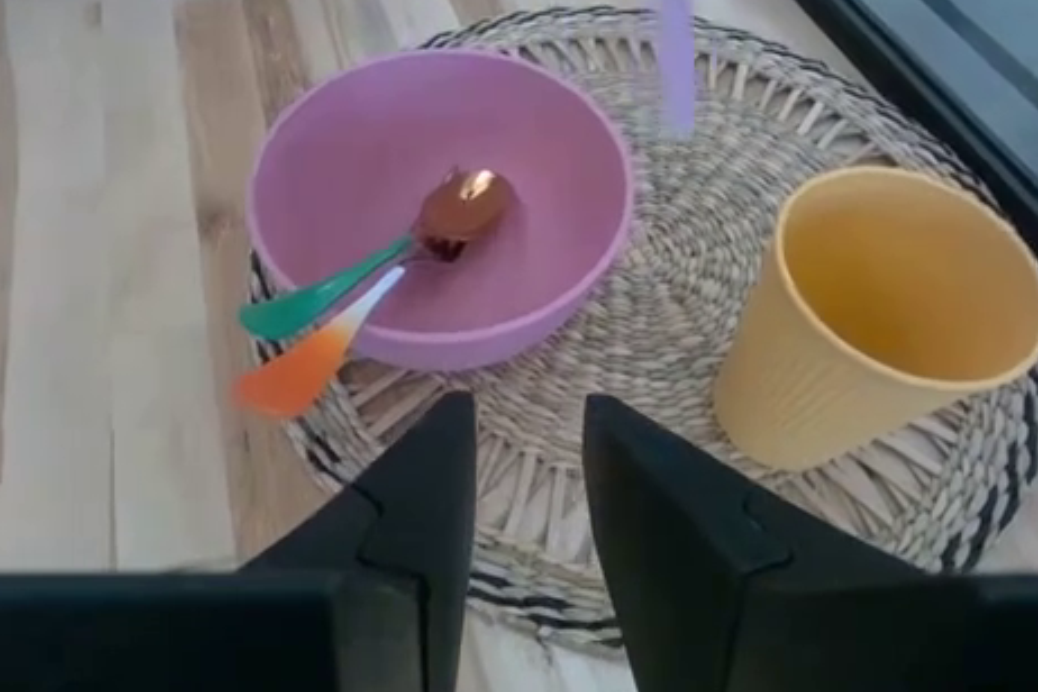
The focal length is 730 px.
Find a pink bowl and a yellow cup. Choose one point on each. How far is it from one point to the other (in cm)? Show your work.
Pink bowl: at (428, 113), depth ≈ 33.9 cm
Yellow cup: at (897, 317), depth ≈ 26.3 cm
Offset across the image ≈ 19.7 cm
Depth offset = 33.9 - 26.3 = 7.6 cm
Distance = √(offset across the image² + depth offset²) = √(19.7² + 7.6²) = 21.1 cm
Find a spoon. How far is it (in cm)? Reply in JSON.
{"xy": [463, 207], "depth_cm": 33.4}
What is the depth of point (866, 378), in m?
0.207
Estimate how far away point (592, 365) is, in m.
0.319
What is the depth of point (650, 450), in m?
0.084
